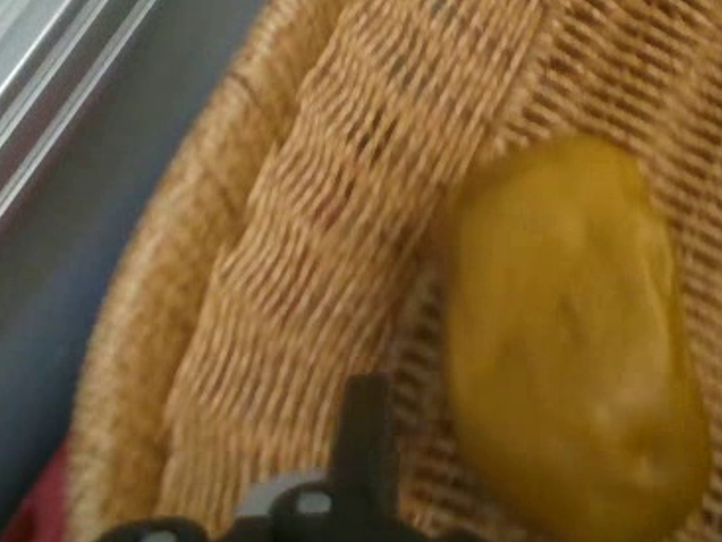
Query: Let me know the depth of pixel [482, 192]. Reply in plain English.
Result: Pixel [482, 192] sits 26 centimetres from the camera.
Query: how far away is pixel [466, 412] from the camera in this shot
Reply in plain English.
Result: The estimated depth of pixel [466, 412] from the camera is 25 centimetres.
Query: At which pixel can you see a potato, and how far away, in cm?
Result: [578, 336], 25 centimetres
